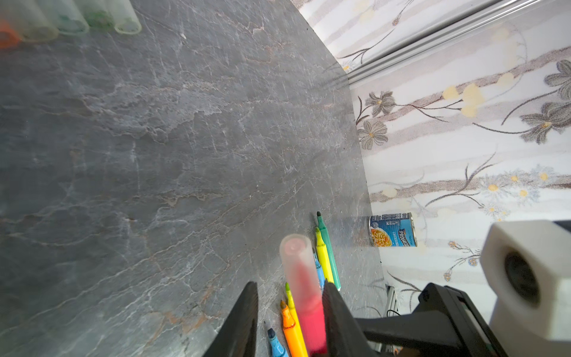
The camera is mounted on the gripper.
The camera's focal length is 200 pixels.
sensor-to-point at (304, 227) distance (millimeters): 285
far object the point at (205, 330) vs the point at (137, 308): point at (205, 330)
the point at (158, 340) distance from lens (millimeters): 122
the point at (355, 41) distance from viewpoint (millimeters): 591
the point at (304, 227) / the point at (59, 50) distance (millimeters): 263
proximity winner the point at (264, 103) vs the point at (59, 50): point at (59, 50)
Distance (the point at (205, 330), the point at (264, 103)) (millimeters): 225
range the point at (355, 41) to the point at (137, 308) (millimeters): 708
